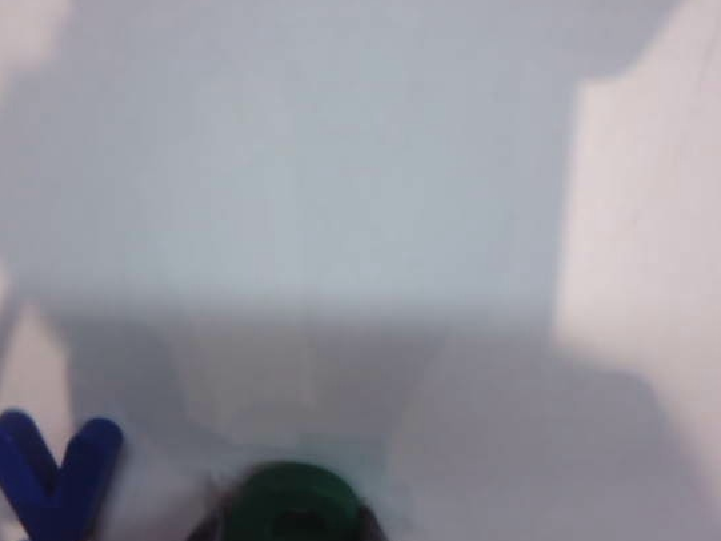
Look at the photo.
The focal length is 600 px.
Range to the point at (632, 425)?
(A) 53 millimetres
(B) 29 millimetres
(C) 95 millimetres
C
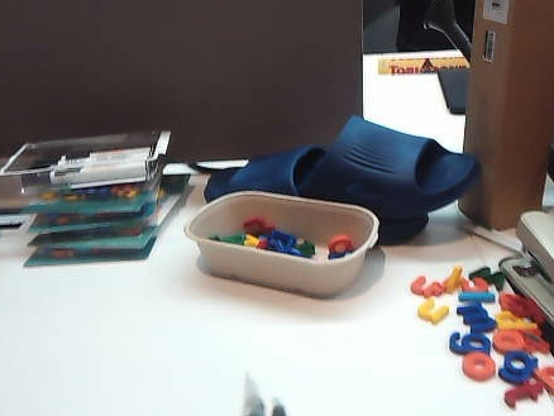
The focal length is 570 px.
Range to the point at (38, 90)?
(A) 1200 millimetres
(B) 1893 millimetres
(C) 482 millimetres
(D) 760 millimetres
D
